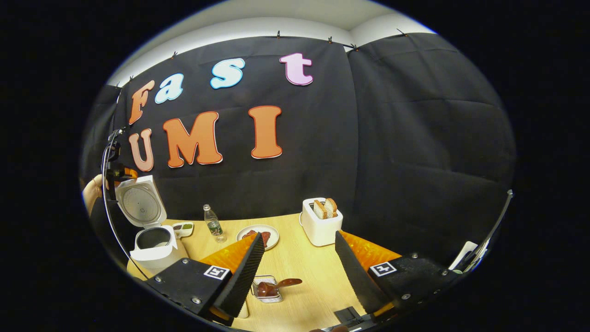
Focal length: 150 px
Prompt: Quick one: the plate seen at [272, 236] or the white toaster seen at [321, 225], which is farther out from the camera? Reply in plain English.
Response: Of the pair the white toaster seen at [321, 225] and the plate seen at [272, 236], the one farther out is the plate.

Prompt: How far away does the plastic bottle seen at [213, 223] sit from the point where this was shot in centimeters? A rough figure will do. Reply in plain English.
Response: The plastic bottle seen at [213, 223] is at a depth of 54 centimetres.

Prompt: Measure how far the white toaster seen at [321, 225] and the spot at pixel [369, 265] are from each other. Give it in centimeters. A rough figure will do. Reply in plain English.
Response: Straight-line distance, the white toaster seen at [321, 225] to the spot at pixel [369, 265]: 46 centimetres.

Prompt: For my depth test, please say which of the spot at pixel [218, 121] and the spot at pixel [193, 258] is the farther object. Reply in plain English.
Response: In terms of distance to the camera, between the spot at pixel [218, 121] and the spot at pixel [193, 258] the larger belongs to the spot at pixel [218, 121].

